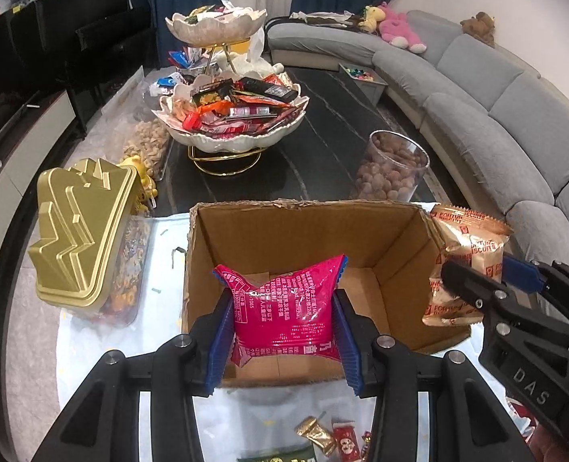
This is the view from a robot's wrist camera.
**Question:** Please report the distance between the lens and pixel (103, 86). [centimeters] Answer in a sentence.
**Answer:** The distance from the camera to pixel (103, 86) is 122.7 centimeters.

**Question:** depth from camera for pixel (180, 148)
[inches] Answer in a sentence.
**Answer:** Measured from the camera, pixel (180, 148) is 19.1 inches away.

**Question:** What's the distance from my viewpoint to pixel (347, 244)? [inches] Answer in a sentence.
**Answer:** From where the picture was taken, pixel (347, 244) is about 11.1 inches away.

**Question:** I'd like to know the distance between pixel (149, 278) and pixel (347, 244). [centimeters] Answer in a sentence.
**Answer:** The segment joining pixel (149, 278) and pixel (347, 244) has a length of 27.7 centimeters.

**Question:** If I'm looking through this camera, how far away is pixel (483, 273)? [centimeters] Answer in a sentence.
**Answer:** The camera is separated from pixel (483, 273) by 11.0 centimeters.

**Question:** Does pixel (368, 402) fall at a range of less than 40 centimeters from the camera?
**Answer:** Yep.

